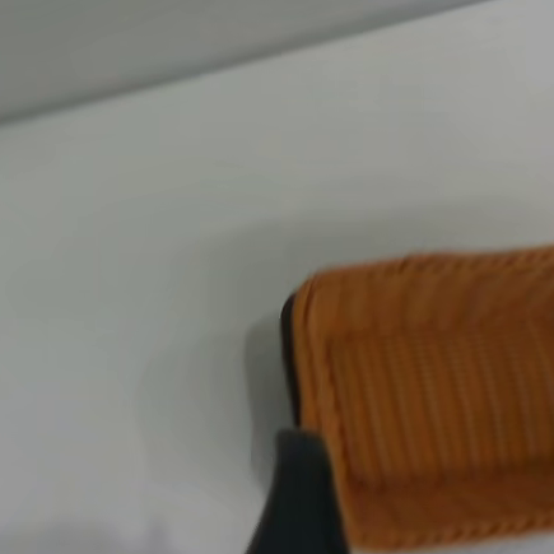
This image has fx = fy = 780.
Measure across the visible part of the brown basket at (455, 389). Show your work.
Physical span ~ 19.7 cm
Edge pixels: (446, 253), (469, 541)
Span in pixels = sqrt((469 - 446)**2 + (541 - 253)**2) = 289 px
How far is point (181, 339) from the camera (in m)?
0.68
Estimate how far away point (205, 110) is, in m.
0.75
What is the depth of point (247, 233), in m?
0.71
